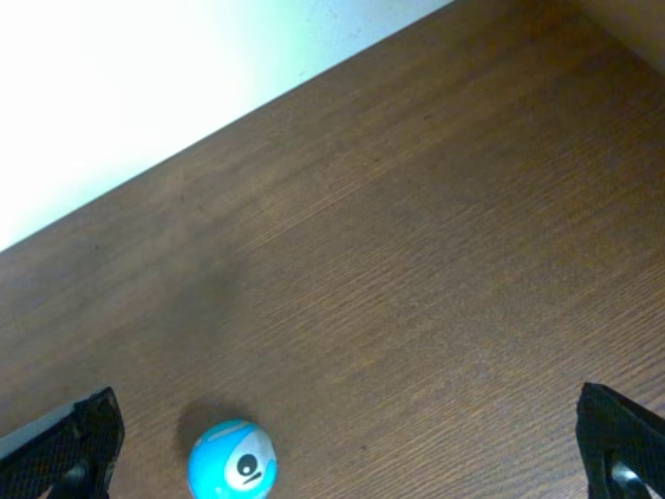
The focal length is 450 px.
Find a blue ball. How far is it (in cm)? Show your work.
Location: (232, 469)
Edge pixels: (190, 459), (275, 459)
Size in the image = 275 - 190 = 85 px
Real size ≈ 5.5 cm
Depth = focal length · real size / size in the image = 450 · 5.5 / 85 = 29.1 cm
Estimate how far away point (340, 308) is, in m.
0.370
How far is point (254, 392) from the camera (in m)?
0.354
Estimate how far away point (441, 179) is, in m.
0.403
